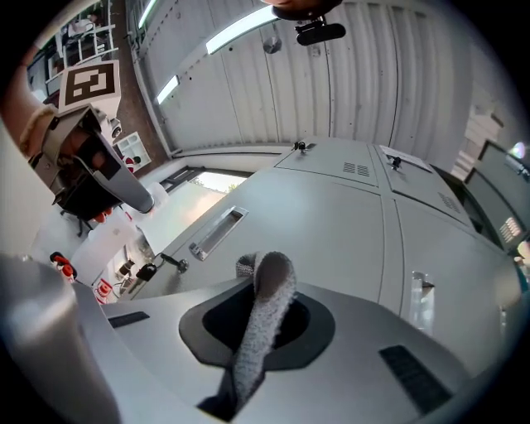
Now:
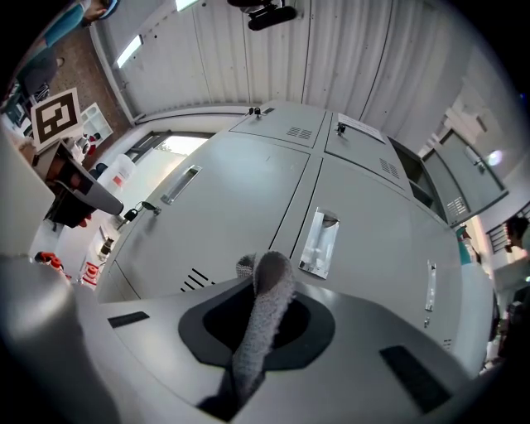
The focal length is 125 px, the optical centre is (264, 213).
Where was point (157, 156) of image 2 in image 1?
[190, 189]
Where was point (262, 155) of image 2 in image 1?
[326, 197]
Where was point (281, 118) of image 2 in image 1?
[328, 153]
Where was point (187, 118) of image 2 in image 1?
[220, 157]
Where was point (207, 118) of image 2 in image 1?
[239, 157]
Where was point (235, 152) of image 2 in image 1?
[289, 193]
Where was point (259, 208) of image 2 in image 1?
[345, 280]
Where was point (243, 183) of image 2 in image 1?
[313, 238]
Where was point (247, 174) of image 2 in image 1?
[314, 224]
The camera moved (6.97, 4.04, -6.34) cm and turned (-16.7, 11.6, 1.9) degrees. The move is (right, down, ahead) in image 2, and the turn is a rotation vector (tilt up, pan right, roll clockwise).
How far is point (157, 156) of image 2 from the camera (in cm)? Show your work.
Same point in image 1: (190, 189)
Lens distortion: too large to triangulate
Estimated depth: about 172.3 cm
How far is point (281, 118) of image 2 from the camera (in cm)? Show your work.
Same point in image 1: (328, 153)
Lens distortion: too large to triangulate
Estimated depth: about 39.0 cm
